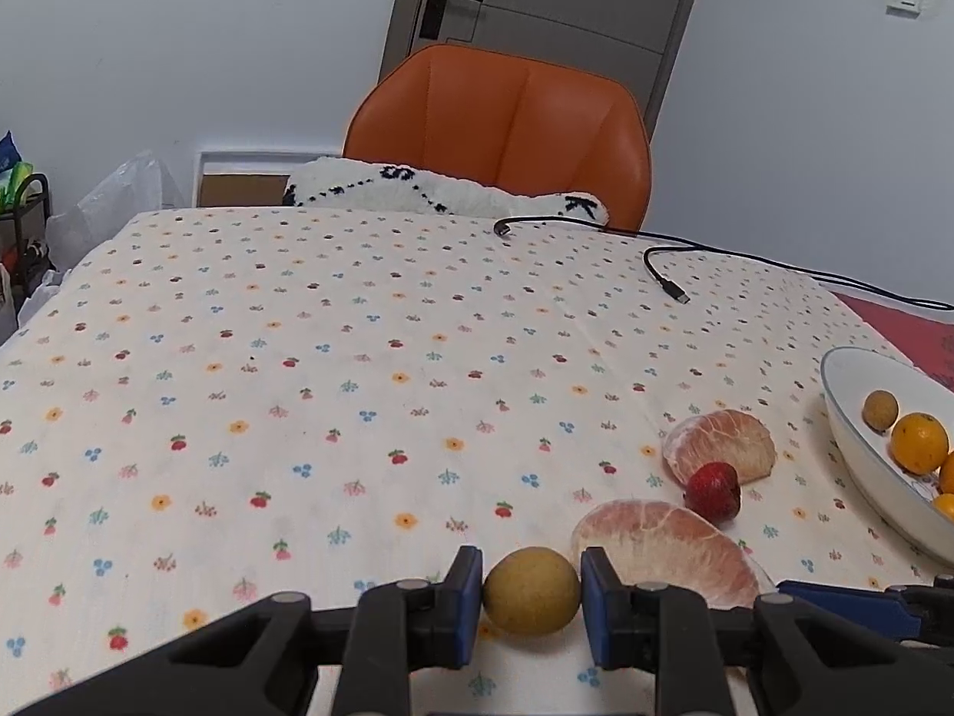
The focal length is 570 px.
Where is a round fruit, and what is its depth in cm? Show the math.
Pixel: (531, 591)
Opposite edges: (531, 547), (531, 638)
Size in pixels = 638 − 547 = 91 px
True size ≈ 2.6 cm
Depth = focal length × true size ÷ size in pixels = 570 × 2.6 ÷ 91 = 16.3 cm
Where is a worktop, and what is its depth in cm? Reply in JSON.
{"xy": [249, 374], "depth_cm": 23.7}
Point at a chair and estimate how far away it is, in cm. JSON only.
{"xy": [510, 128], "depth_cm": 85.1}
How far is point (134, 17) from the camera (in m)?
0.94
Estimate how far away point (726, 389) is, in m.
0.33
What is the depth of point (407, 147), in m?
0.81
